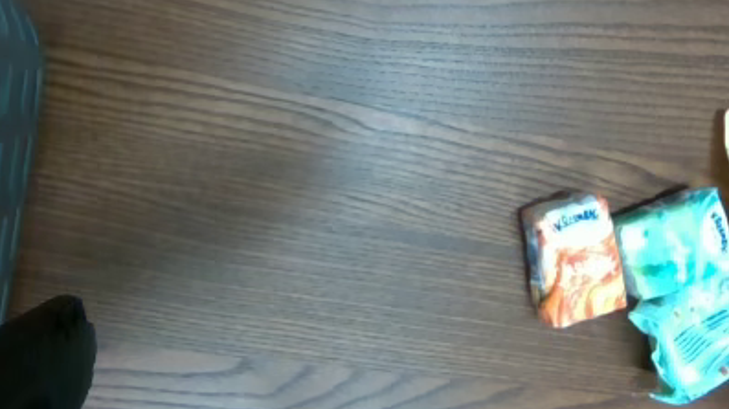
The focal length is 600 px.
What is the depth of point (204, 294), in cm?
34.9
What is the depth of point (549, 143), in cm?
38.9
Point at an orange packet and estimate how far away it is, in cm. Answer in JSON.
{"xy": [575, 257], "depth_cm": 36.3}
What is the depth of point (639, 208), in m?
0.393
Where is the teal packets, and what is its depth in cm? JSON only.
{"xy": [685, 287], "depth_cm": 38.0}
